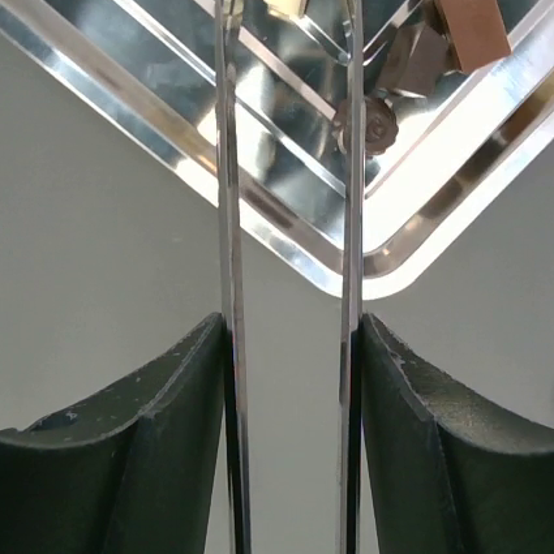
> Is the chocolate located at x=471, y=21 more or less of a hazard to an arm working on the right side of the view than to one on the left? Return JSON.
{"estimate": "more"}
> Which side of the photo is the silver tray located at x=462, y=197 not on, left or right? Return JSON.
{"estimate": "left"}
